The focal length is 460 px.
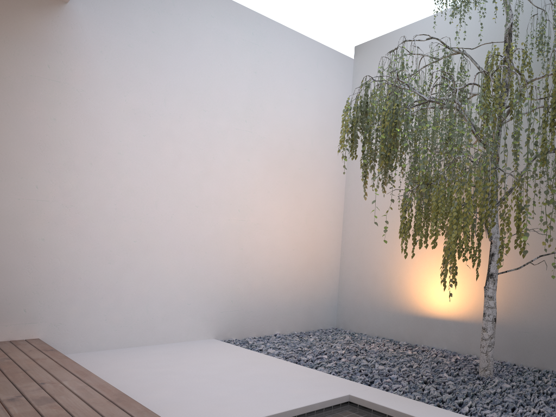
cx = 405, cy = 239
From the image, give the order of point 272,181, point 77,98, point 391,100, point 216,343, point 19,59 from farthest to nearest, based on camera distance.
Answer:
point 272,181, point 216,343, point 77,98, point 19,59, point 391,100

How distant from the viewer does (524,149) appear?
394 cm

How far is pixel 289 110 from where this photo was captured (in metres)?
4.84

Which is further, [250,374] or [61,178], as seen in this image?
[61,178]

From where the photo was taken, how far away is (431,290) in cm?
449

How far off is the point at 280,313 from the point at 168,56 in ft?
8.62

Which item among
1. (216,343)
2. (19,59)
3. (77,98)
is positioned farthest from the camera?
(216,343)

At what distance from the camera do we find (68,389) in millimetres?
2146

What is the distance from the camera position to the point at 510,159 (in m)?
4.02

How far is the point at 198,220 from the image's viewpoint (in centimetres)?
413

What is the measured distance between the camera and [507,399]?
2800mm

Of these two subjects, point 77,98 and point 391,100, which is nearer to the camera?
point 391,100

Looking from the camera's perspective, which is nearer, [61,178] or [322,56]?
[61,178]

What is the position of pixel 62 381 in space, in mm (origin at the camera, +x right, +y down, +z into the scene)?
(-1696, 706, 2270)

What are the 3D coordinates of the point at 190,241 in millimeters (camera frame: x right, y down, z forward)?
(-1929, 22, 4083)

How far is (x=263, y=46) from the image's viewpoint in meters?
4.60

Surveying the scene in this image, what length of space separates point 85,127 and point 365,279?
114 inches

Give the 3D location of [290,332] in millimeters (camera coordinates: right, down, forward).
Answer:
(-1228, 999, 4895)

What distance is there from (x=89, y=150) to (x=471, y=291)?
3327 mm

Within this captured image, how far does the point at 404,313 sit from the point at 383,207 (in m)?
1.19

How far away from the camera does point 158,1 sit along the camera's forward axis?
12.6 feet

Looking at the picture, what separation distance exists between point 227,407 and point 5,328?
1.99 metres

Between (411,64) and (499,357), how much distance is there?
3146 millimetres
